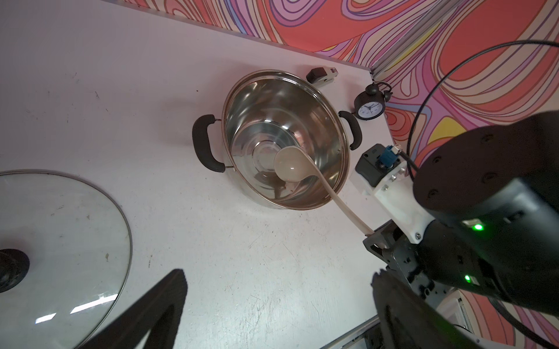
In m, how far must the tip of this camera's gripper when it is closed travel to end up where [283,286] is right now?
0.33

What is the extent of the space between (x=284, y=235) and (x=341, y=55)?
643mm

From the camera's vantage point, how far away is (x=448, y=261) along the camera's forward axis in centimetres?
16.4

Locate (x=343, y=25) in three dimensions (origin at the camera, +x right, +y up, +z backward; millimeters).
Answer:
(196, 428, -611)

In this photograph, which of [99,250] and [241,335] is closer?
[99,250]

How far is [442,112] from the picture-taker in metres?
0.62

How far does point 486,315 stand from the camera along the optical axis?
0.56 m

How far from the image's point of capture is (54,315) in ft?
0.83

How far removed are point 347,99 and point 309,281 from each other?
534 millimetres

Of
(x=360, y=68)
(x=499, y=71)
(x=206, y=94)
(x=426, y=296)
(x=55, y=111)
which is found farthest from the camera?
(x=360, y=68)

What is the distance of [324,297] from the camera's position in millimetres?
417

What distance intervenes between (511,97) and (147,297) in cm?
78.7

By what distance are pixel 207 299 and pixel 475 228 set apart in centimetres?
36.2

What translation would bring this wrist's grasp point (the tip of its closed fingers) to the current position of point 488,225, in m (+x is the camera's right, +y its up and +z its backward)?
(0.108, 0.024, -0.006)

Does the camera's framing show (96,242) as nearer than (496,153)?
No

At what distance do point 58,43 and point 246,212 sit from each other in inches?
17.16

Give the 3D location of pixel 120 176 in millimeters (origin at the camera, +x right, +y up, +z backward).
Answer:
(-267, -9, -325)

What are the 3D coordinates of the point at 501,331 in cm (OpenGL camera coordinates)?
(60.2, -40.8, -53.1)

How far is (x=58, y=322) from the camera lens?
0.828 feet

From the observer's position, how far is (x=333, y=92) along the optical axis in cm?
63.4

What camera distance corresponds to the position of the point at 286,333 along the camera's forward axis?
364mm

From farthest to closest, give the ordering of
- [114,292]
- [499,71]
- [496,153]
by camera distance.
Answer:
[499,71] → [114,292] → [496,153]

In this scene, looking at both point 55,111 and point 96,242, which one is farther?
point 55,111

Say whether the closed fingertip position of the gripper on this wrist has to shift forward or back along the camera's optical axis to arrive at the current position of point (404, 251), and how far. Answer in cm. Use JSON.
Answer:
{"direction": "forward", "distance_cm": 9.3}

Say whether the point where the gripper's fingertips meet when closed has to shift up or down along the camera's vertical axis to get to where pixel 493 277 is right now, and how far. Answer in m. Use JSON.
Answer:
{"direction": "down", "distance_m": 0.022}

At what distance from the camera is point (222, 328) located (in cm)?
32.4

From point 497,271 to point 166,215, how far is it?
40.2 cm
